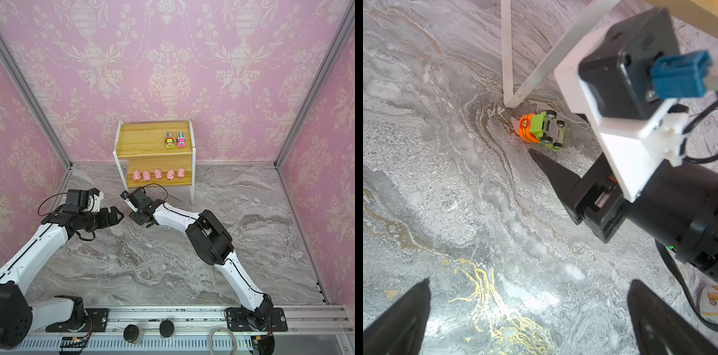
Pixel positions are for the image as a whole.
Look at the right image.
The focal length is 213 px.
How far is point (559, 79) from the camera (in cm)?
10.5
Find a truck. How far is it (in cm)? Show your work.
Position in the image: (541, 132)
Endpoints: (519, 122), (564, 132)
Size in pixels = sqrt((564 - 519)**2 + (132 - 122)**2) = 46 px
Physical size ~ 5.1 cm
Distance from the camera = focal length * physical size / size in pixels = 213 * 5.1 / 46 = 23.6 cm
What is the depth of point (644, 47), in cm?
9.0
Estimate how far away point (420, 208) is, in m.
0.193
